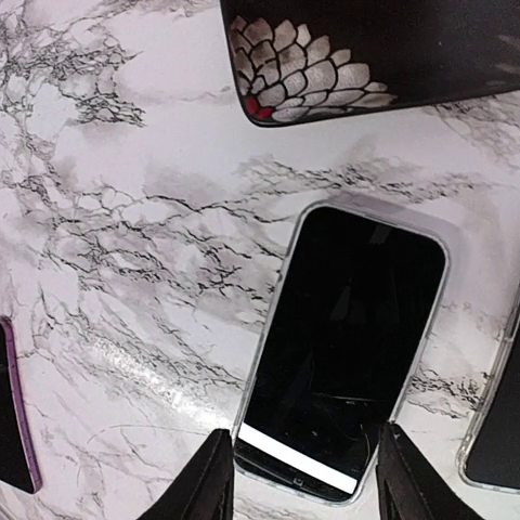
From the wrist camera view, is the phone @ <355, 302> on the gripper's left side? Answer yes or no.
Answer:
No.
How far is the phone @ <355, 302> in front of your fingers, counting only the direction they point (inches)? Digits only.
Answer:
3.2
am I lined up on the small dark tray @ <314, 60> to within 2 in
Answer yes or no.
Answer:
No.
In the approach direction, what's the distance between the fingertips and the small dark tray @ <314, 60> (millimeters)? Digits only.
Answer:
143
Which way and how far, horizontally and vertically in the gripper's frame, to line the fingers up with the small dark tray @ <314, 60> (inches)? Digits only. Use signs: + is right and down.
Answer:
(0.2, -4.0)
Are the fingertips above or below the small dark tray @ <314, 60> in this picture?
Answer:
Below.
